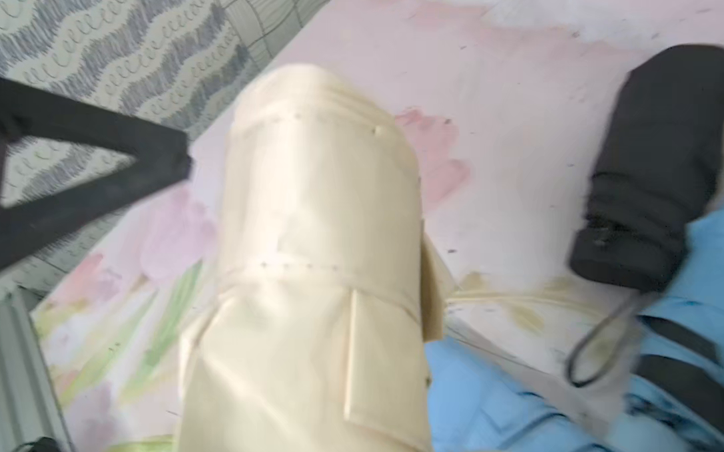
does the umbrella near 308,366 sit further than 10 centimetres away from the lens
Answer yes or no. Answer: No.
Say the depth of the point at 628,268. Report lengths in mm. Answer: About 271 millimetres.
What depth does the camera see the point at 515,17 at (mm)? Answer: It's roughly 446 millimetres from the lens.
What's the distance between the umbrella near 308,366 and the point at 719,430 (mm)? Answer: Roughly 235 millimetres in a straight line.
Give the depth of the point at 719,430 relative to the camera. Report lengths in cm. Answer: The point at 719,430 sits about 21.3 centimetres away.
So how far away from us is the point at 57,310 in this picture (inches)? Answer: Around 18.3 inches.
